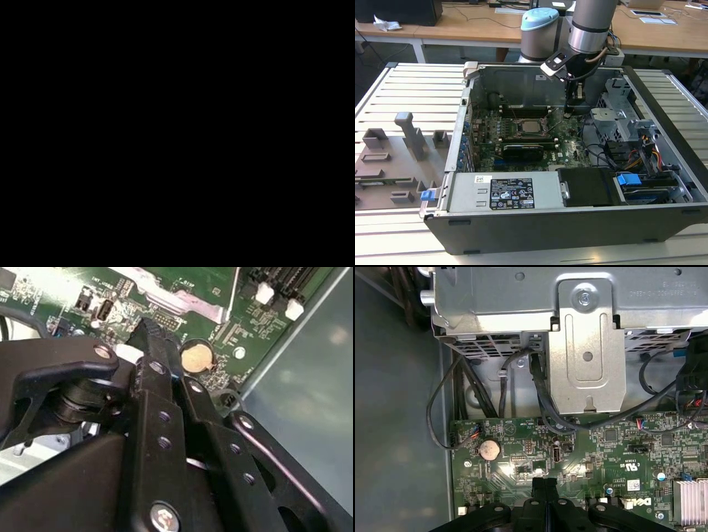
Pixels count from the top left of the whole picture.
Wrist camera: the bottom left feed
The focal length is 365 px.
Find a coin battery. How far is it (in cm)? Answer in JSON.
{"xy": [197, 356], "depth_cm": 22.4}
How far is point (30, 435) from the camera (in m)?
0.100
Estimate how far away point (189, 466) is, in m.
0.092
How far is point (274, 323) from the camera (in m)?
0.220
